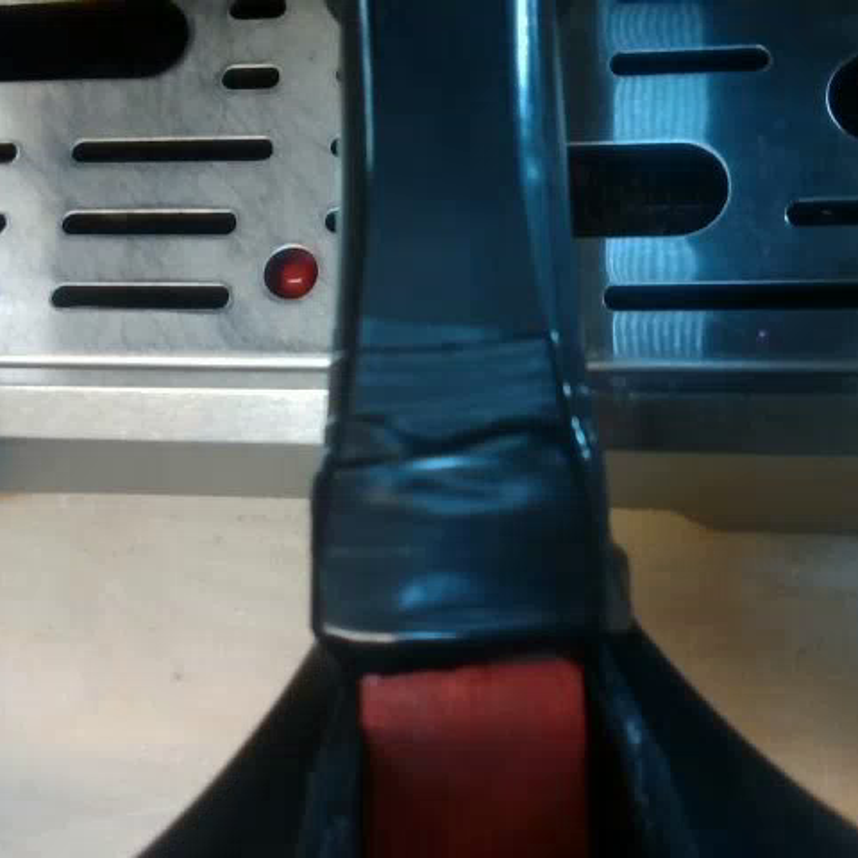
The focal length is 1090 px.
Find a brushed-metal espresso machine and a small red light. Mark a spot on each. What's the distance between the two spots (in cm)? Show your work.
Brushed-metal espresso machine: pixel (106, 215), depth ≈ 22.4 cm
Small red light: pixel (292, 269), depth ≈ 21.6 cm
Gap across the image ≈ 4.1 cm
Depth gap = 22.4 − 21.6 = 0.8 cm
Total distance = √(gap across the image² + depth gap²) = √(4.1² + 0.8²) = 4.2 cm
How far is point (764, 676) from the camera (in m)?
0.241
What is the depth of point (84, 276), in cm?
22.1
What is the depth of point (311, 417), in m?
0.213
